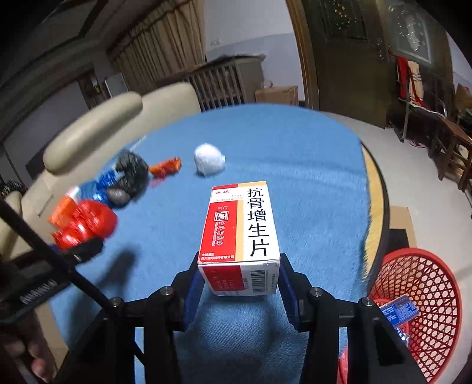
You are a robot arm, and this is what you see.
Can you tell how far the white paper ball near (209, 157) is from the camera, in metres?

0.293 m

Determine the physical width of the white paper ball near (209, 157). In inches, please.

1.9 in

